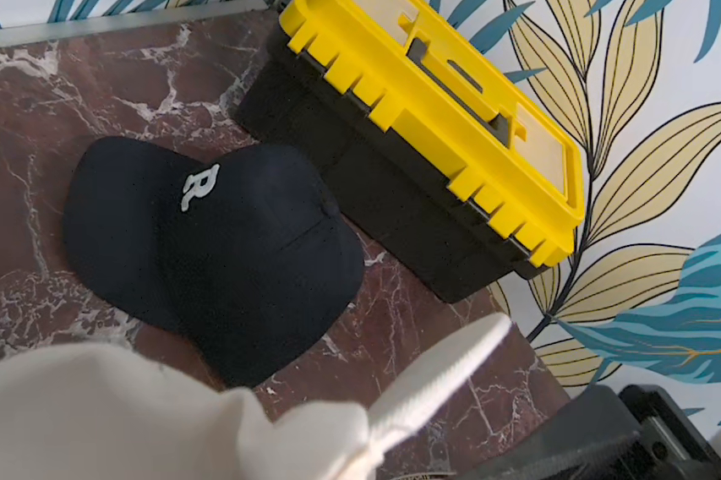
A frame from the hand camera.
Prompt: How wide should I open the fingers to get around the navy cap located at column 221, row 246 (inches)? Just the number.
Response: 6.7

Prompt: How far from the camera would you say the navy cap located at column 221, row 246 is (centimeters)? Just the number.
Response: 42.9

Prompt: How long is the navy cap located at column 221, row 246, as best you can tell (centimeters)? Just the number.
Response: 24.2

